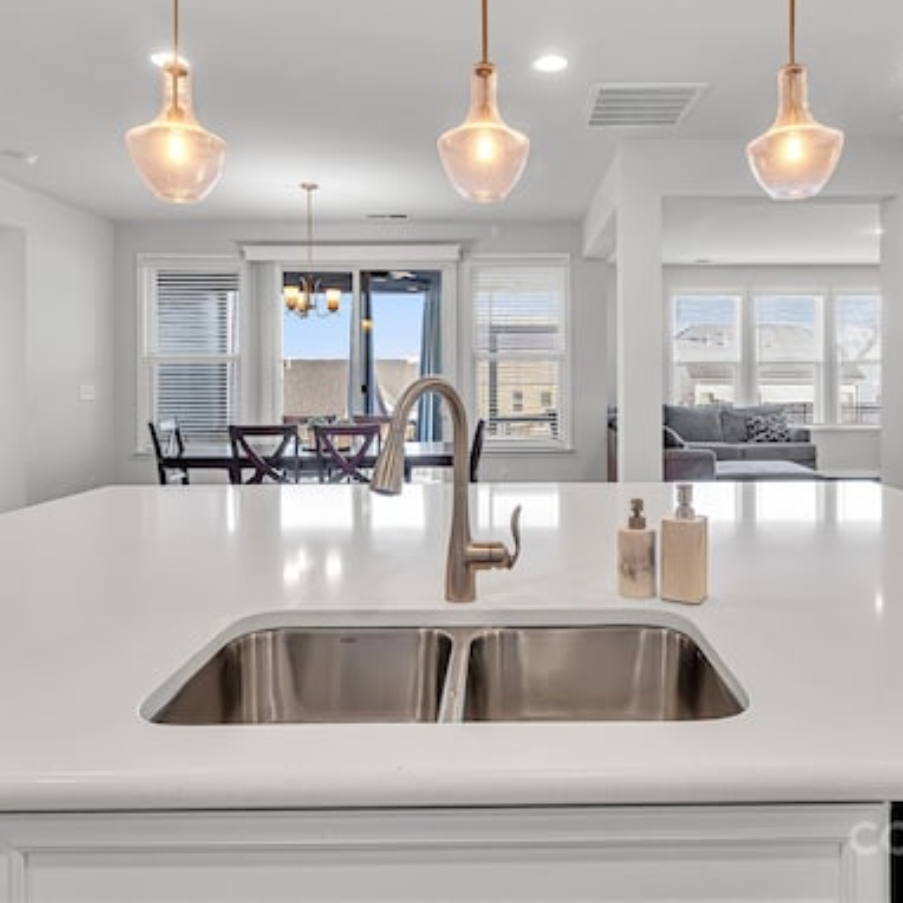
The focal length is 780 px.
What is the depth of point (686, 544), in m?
1.065
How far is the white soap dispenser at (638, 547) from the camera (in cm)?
110.0
